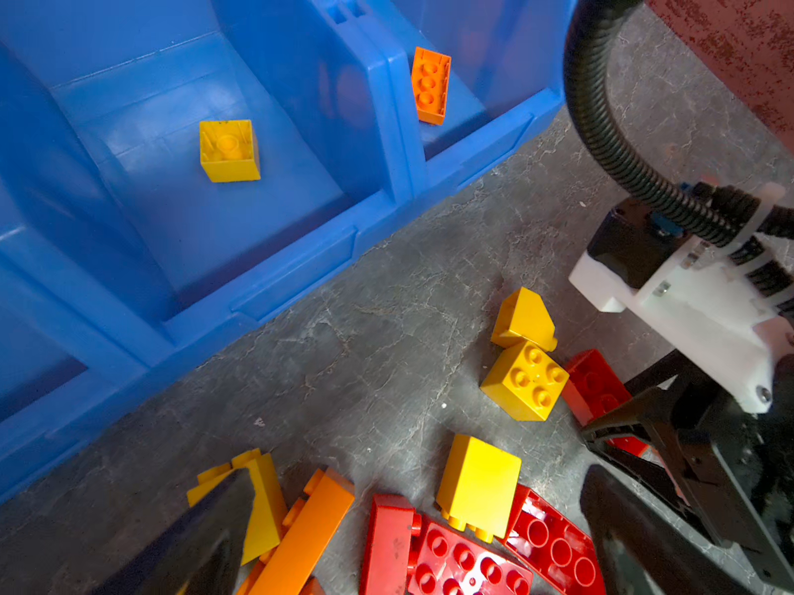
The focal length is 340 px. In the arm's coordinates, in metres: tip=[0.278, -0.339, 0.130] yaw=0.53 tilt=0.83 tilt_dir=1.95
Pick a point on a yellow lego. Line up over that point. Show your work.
Yellow lego: pixel (482, 472)
Going straight down, the gripper lands at: (381, 456)
Gap right in the picture ~ 0.053 m
Gap up in the picture ~ -0.007 m
Picture right, in the arm's axes = (cos(yaw), sin(yaw)) = (cos(0.53), sin(0.53)) = (0.863, 0.506)
Picture up, in the arm's axes = (-sin(yaw), cos(yaw)) = (-0.506, 0.863)
Move = gap right * picture right + gap up * picture up = 0.053 * (0.863, 0.506) + (-0.007) * (-0.506, 0.863) = (0.049, 0.021) m
Goal = tip + move = (0.278, -0.339) + (0.049, 0.021) = (0.327, -0.318) m
Length of the move = sqrt(0.049**2 + 0.021**2) = 0.053 m
Lined up to begin with (within 0.02 m)? 0.053 >= 0.02, so no
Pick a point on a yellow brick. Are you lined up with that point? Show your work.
Yellow brick: pixel (525, 321)
Going straight down, the gripper lands at: (381, 456)
Gap right in the picture ~ 0.088 m
Gap up in the picture ~ 0.075 m
Picture right, in the arm's axes = (cos(yaw), sin(yaw)) = (cos(0.53), sin(0.53)) = (0.863, 0.506)
Picture up, in the arm's axes = (-sin(yaw), cos(yaw)) = (-0.506, 0.863)
Move = gap right * picture right + gap up * picture up = 0.088 * (0.863, 0.506) + 0.075 * (-0.506, 0.863) = (0.038, 0.109) m
Goal = tip + move = (0.278, -0.339) + (0.038, 0.109) = (0.316, -0.230) m
Length of the move = sqrt(0.038**2 + 0.109**2) = 0.115 m
Lined up (within 0.02 m)? 0.115 >= 0.02, so no
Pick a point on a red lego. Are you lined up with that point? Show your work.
Red lego: pixel (545, 540)
Going straight down, the gripper lands at: (381, 456)
Gap right in the picture ~ 0.091 m
Gap up in the picture ~ -0.041 m
Picture right, in the arm's axes = (cos(yaw), sin(yaw)) = (cos(0.53), sin(0.53)) = (0.863, 0.506)
Picture up, in the arm's axes = (-sin(yaw), cos(yaw)) = (-0.506, 0.863)
Move = gap right * picture right + gap up * picture up = 0.091 * (0.863, 0.506) + (-0.041) * (-0.506, 0.863) = (0.099, 0.011) m
Goal = tip + move = (0.278, -0.339) + (0.099, 0.011) = (0.377, -0.328) m
Length of the move = sqrt(0.099**2 + 0.011**2) = 0.100 m
Lined up (within 0.02 m)? 0.100 >= 0.02, so no
